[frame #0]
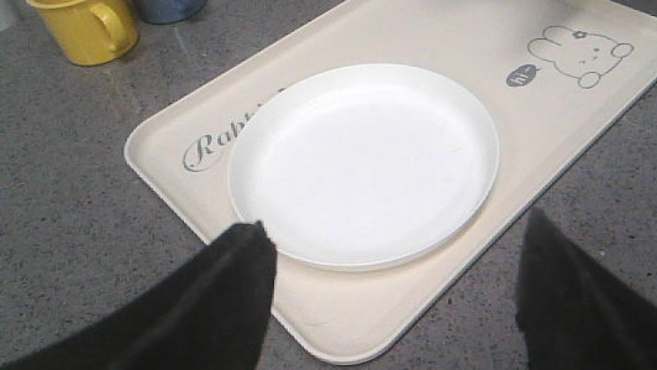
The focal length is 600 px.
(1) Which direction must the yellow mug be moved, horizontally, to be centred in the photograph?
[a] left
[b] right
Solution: [b]
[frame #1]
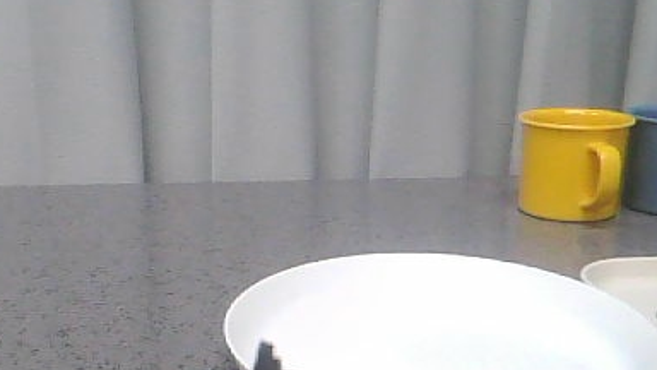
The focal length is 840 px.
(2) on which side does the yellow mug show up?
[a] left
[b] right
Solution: [b]
